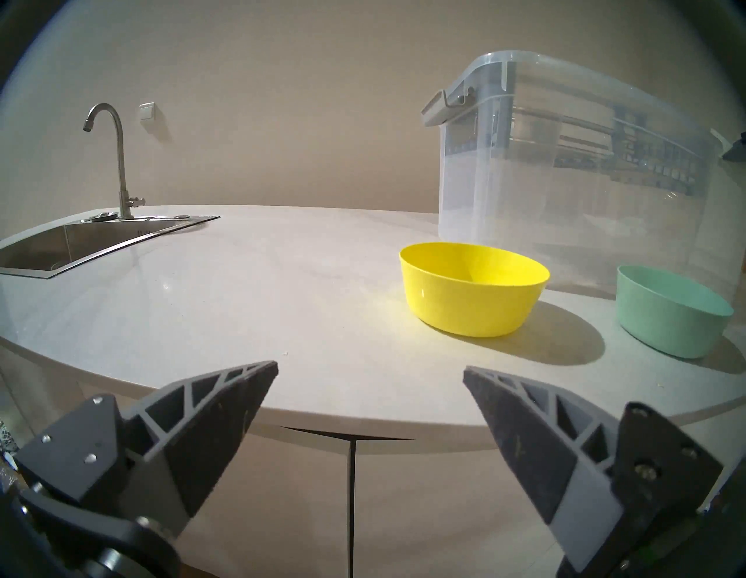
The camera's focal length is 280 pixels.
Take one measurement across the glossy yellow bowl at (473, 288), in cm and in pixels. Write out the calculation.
Actual size ≈ 9.5 cm
Edge pixels: (403, 281), (537, 300)
Size in the image = √((537 − 403)² + (300 − 281)²) = 135 px
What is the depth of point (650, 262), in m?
0.314
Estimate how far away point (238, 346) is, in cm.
18.0
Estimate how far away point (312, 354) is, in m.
0.178
